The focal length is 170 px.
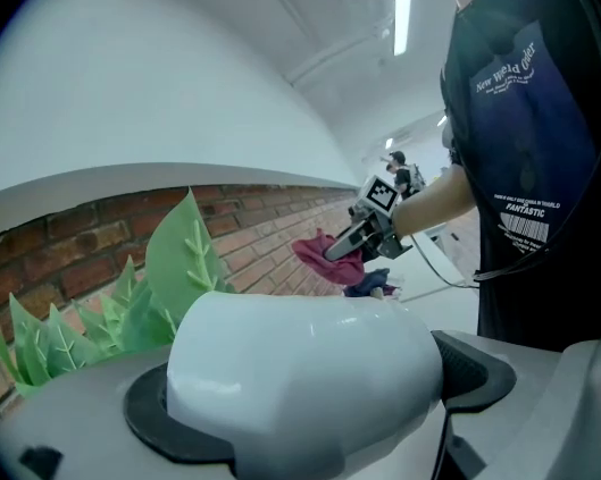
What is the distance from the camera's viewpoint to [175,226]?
9.6 cm

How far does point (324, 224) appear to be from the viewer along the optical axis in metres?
1.210

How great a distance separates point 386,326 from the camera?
0.200 feet

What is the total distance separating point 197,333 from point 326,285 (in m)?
0.873

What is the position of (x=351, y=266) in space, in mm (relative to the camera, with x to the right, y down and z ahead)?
(98, 50, 317)

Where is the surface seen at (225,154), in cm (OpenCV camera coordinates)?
(-20.8, -23.1, 44.4)

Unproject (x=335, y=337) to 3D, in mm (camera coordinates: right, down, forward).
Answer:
(12, 36, 56)

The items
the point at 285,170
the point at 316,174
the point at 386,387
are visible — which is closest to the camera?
the point at 386,387

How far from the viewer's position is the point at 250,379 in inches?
1.80

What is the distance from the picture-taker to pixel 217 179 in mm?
489

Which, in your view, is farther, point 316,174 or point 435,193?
point 316,174

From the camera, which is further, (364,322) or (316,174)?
(316,174)

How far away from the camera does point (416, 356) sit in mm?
50

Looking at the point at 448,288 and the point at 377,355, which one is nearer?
the point at 377,355

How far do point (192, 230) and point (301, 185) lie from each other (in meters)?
1.000

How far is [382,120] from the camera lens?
2773mm

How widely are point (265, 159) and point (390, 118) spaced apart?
3460 millimetres

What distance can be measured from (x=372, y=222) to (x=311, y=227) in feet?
2.388

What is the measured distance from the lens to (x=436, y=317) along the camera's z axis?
0.422 meters

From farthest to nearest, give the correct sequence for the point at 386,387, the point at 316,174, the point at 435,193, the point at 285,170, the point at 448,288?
the point at 316,174
the point at 285,170
the point at 448,288
the point at 435,193
the point at 386,387

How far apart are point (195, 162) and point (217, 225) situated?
20.8cm

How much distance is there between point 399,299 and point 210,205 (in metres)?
0.785

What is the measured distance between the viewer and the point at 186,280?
91 mm
